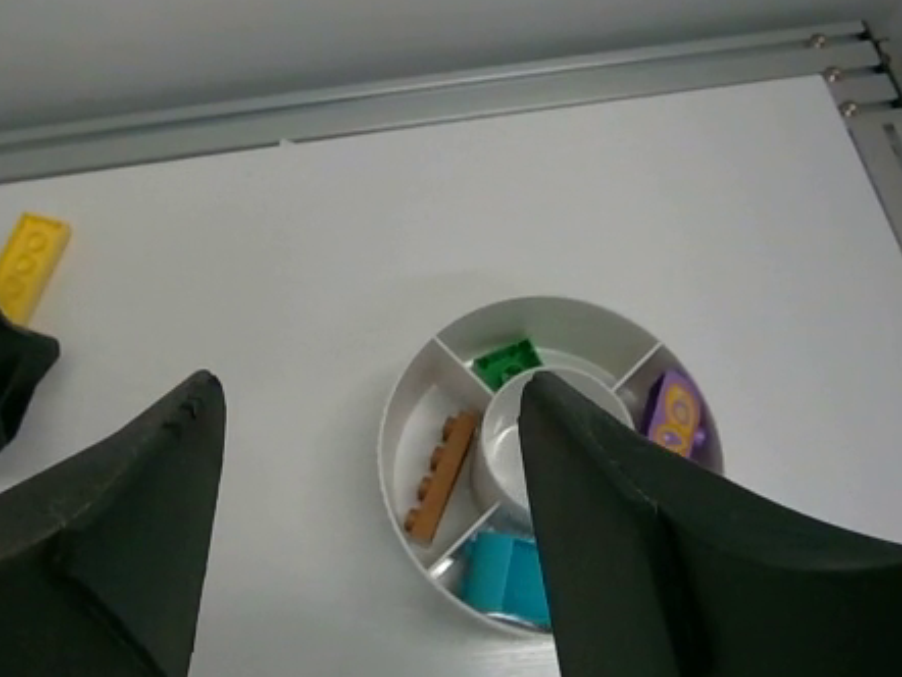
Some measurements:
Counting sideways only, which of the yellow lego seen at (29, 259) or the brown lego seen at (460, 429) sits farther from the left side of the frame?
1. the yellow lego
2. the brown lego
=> 2
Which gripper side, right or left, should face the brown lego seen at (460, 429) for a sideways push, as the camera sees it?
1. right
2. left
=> 1
